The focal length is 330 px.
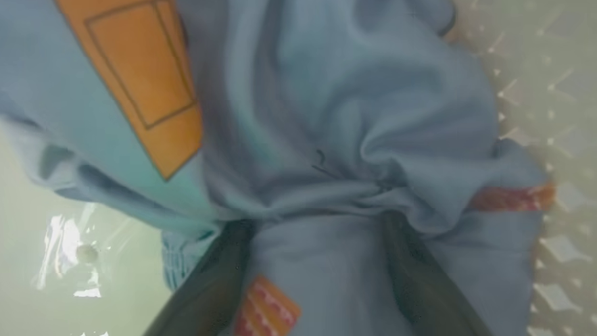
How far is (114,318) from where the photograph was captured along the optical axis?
0.131m

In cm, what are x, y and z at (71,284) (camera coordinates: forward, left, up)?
(13.0, 8.6, -4.4)

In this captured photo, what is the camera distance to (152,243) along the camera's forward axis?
0.425 ft

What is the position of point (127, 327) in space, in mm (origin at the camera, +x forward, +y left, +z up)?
(131, 66, -62)

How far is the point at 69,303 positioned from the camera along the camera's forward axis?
13.1cm

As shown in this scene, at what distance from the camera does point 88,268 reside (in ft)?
0.425

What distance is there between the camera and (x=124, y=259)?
0.426 feet

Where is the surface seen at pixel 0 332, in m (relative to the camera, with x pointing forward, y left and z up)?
(0.130, 0.115, -0.063)

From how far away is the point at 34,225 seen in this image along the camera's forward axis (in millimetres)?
127

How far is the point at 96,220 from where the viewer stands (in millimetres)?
127

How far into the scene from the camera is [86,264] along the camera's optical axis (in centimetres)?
12.9

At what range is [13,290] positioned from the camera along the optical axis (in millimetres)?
129
